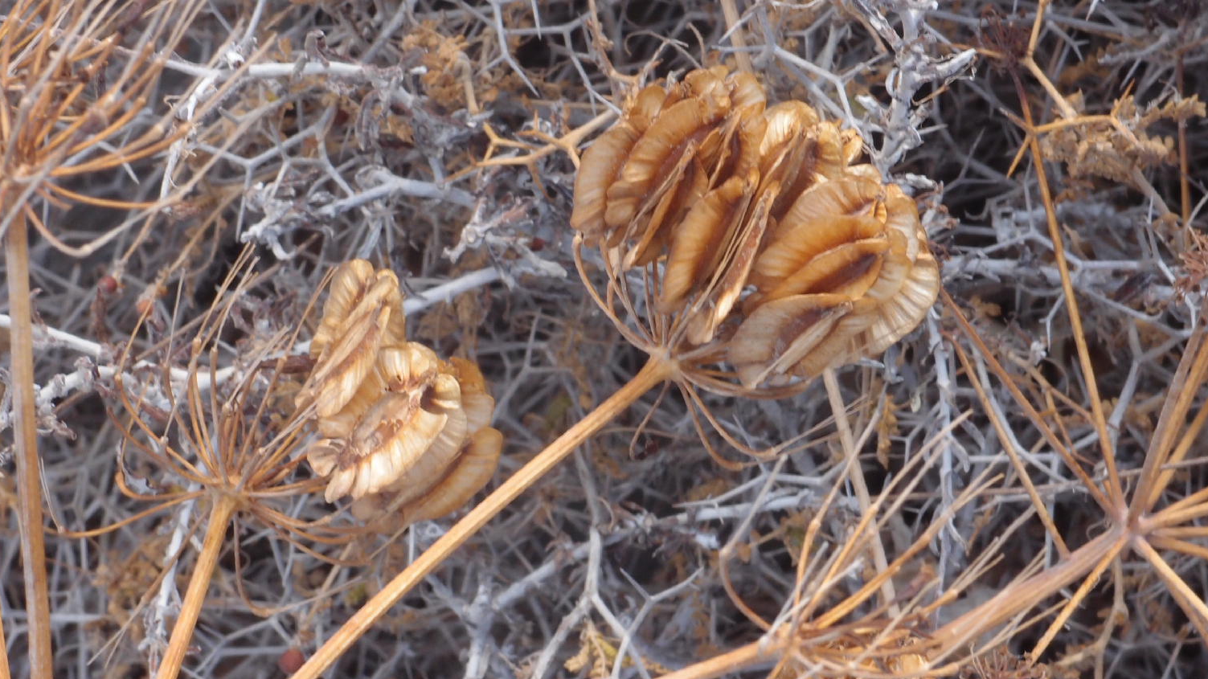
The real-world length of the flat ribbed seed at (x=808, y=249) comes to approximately 0.019 meters.
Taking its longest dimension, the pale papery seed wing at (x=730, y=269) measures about 0.022 meters.
